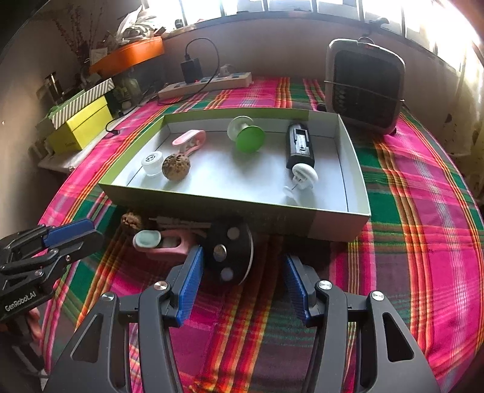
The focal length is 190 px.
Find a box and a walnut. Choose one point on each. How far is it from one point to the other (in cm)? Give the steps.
Box: pixel (226, 182), depth: about 17.7 cm
Walnut: pixel (175, 167), depth: about 17.4 cm
Difference in the image plane: about 5.3 cm
Depth difference = 17.7 - 17.4 = 0.3 cm
Distance = sqrt(difference in the image plane^2 + depth difference^2) = sqrt(5.3^2 + 0.3^2) = 5.3 cm
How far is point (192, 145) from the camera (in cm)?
21.3
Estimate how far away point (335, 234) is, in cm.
11.6
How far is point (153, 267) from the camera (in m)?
0.131
